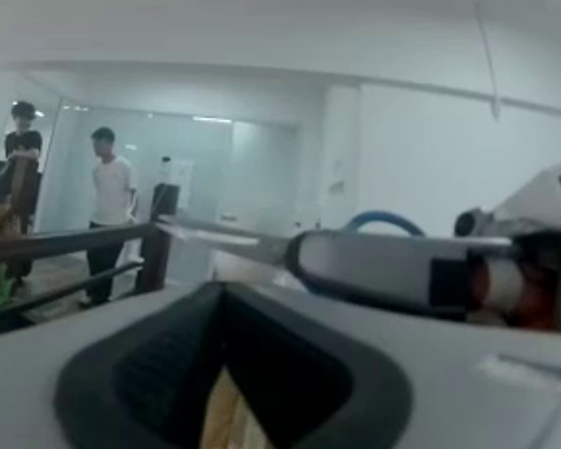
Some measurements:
<question>What is the distance between the camera and the spot at 461,122?
A. 2.88 m
B. 1.94 m</question>
<answer>B</answer>
<question>Which is at a greater distance from the camera, the spot at 55,208 or the spot at 262,70?
A. the spot at 262,70
B. the spot at 55,208</question>
<answer>B</answer>
<question>The spot at 84,151 vs the spot at 449,161: is the first one farther from the camera?
A. Yes
B. No</question>
<answer>A</answer>
<question>Looking at this photo, is the spot at 59,115 or the spot at 28,179 farther from where the picture was taken?
A. the spot at 28,179
B. the spot at 59,115</question>
<answer>B</answer>
<question>Distance, the spot at 449,161 to the spot at 59,115?
A. 22.47 m
B. 2.25 m
C. 4.84 m
D. 10.43 m</question>
<answer>C</answer>
